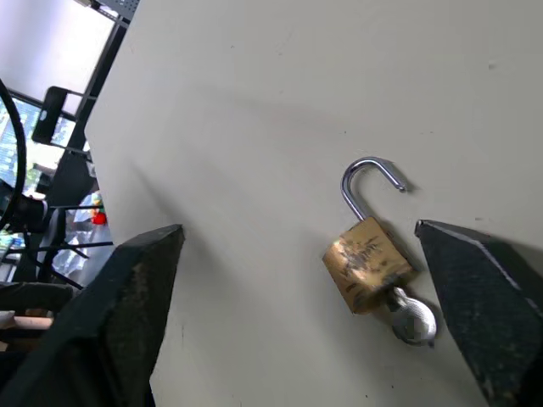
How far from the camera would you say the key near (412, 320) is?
around 10.0 centimeters
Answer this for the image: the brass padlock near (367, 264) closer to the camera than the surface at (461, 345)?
no
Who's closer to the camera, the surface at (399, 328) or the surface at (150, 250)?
the surface at (150, 250)
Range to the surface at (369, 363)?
around 10.7 centimeters
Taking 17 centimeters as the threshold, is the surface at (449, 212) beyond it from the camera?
no
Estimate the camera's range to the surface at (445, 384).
around 8.9 centimeters
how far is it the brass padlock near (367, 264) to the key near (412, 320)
around 2.1 centimeters
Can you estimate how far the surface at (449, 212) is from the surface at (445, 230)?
around 2.2 centimeters
